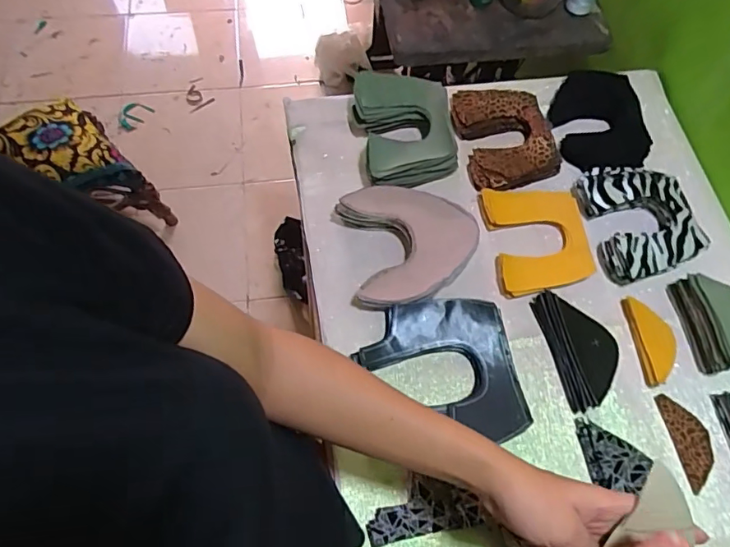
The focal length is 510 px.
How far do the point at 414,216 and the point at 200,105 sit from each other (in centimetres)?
142.7

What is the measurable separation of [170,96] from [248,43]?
40.4 cm

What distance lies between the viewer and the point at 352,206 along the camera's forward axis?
67.5cm

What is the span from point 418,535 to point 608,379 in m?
0.281

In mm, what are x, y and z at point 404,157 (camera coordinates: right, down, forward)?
(53, -158, 698)

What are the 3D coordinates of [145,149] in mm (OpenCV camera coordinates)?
(-740, -419, 1725)

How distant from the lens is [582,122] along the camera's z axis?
0.794 metres

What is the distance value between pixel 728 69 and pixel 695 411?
1.598 ft

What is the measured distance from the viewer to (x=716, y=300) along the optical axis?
0.622 meters

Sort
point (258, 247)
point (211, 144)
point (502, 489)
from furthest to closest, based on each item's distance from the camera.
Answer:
point (211, 144) → point (258, 247) → point (502, 489)

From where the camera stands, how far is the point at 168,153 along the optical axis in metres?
1.734

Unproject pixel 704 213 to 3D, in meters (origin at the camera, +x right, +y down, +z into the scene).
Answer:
(0.514, -0.090, 0.775)

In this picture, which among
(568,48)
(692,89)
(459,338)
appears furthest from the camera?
(568,48)

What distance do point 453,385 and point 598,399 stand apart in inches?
6.46

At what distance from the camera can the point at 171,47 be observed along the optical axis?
77.69 inches

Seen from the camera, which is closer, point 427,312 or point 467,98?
point 427,312

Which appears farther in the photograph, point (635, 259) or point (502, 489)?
point (635, 259)

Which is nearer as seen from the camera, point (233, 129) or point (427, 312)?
point (427, 312)

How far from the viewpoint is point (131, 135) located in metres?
1.742

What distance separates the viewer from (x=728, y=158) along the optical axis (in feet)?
2.368

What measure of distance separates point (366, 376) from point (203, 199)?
4.599 ft

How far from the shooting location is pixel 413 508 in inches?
21.77

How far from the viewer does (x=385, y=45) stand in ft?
5.372
